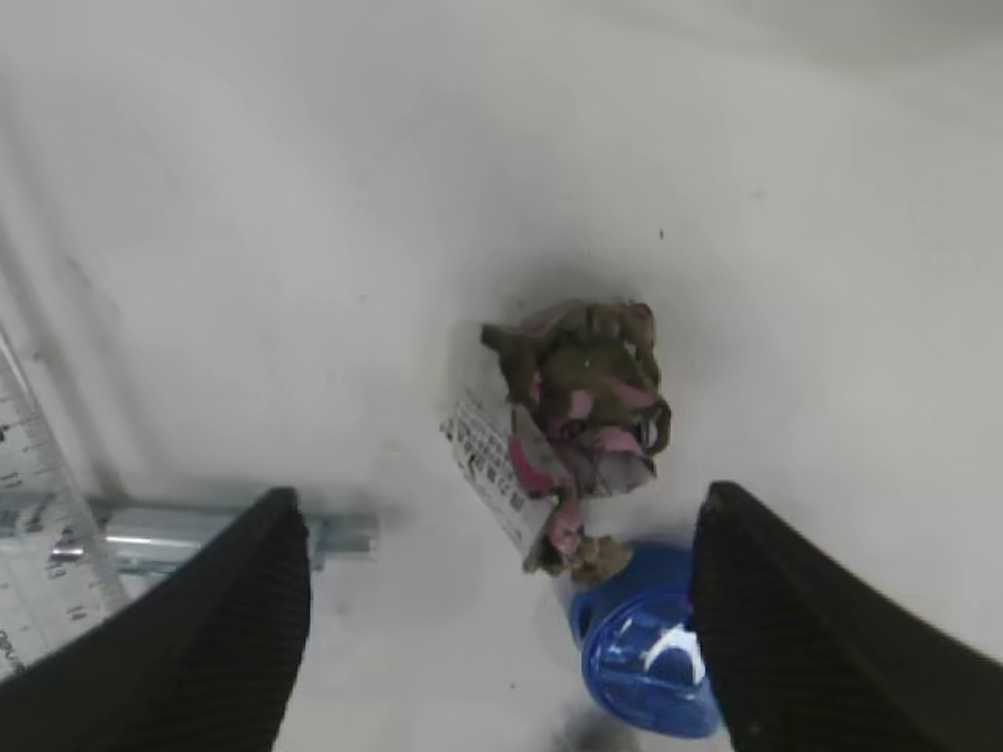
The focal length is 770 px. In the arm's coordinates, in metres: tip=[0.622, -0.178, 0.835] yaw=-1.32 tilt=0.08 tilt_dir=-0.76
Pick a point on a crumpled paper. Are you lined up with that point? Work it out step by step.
Crumpled paper: pixel (582, 417)
Spot straight below the gripper: (486, 438)
Error right in the picture ≈ 0.018 m
Error up in the picture ≈ 0.004 m
Picture right, in the arm's axes = (cos(yaw), sin(yaw)) = (cos(-1.32), sin(-1.32)) = (0.248, -0.969)
Picture up, in the arm's axes = (-sin(yaw), cos(yaw)) = (0.969, 0.248)
Move = error right · picture right + error up · picture up = 0.018 · (0.248, -0.969) + 0.004 · (0.969, 0.248) = (0.008, -0.016) m
Target = tip + move = (0.622, -0.178) + (0.008, -0.016) = (0.630, -0.194) m
Distance to move = √(0.008² + (-0.016)²) = 0.018 m
Lined up (within 0.02 m)? 0.018 < 0.02, so yes
